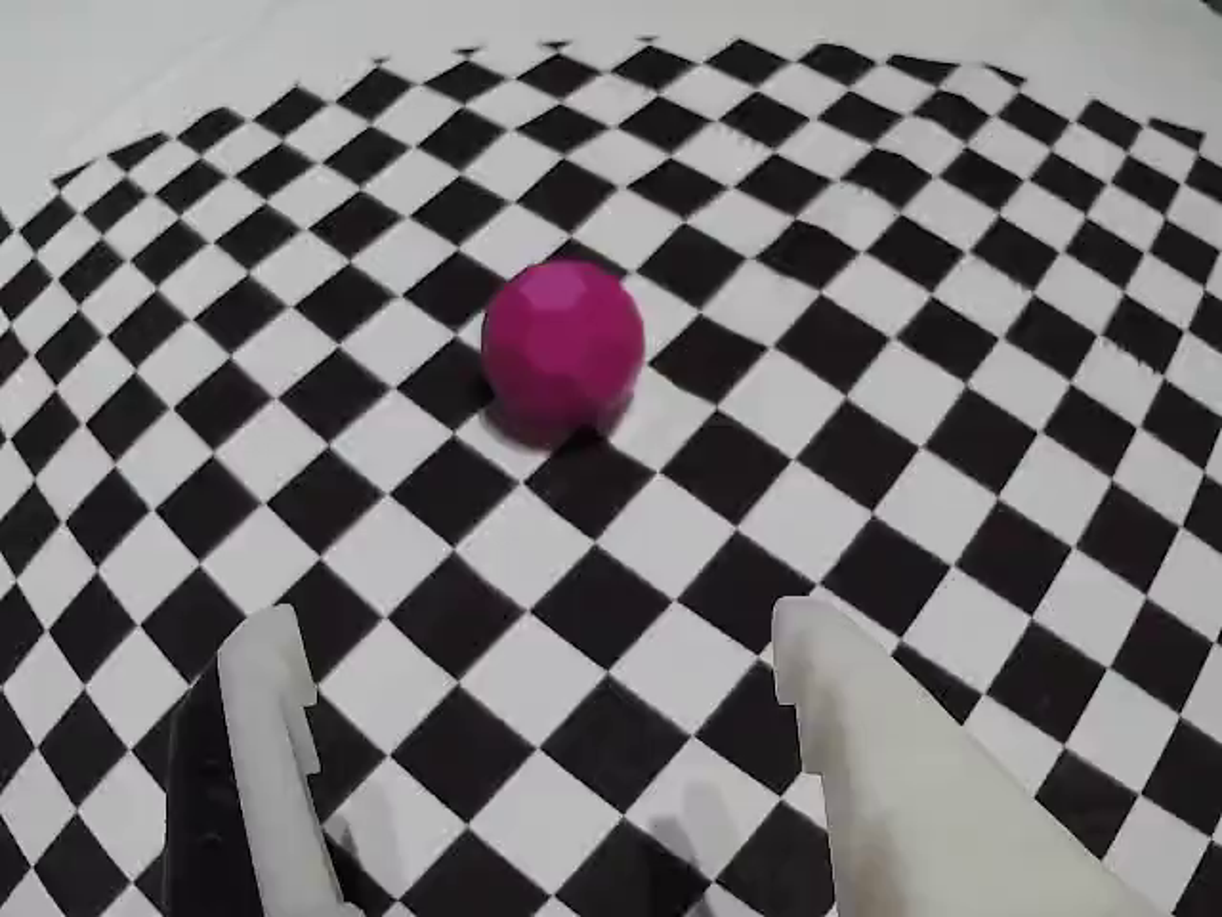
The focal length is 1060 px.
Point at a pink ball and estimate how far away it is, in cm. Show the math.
Position in the image: (562, 325)
Opposite edges: (562, 260), (562, 428)
Size in pixels = 428 − 260 = 168 px
True size ≈ 3.4 cm
Distance = focal length × true size ÷ size in pixels = 1060 × 3.4 ÷ 168 = 21.5 cm
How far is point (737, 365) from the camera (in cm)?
23.1
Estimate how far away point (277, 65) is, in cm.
30.0
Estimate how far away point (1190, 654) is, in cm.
19.4
